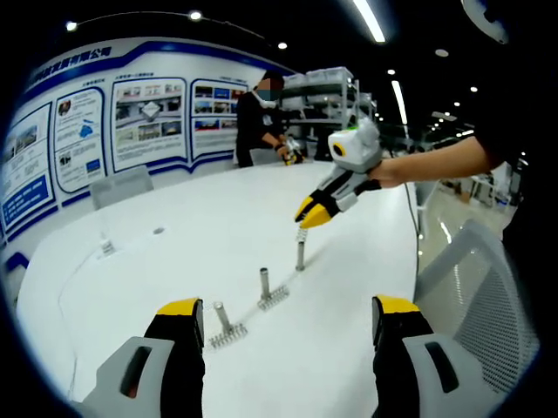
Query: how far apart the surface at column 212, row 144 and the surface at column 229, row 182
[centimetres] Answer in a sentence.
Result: I'd say 163.2 centimeters.
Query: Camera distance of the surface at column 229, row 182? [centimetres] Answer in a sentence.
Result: I'd say 93.8 centimeters.
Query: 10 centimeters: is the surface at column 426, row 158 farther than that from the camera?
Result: Yes.
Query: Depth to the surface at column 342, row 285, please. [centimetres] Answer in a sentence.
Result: The surface at column 342, row 285 sits about 28.9 centimeters away.
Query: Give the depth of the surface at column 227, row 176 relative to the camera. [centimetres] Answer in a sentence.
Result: I'd estimate 109.6 centimeters.
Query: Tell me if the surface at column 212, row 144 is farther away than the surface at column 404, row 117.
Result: No.
